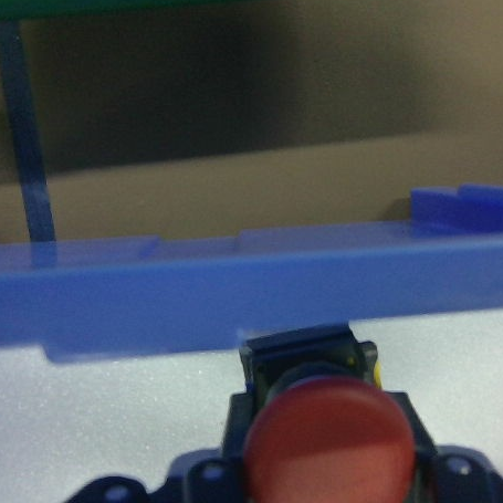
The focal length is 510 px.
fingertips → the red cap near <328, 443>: 4 centimetres
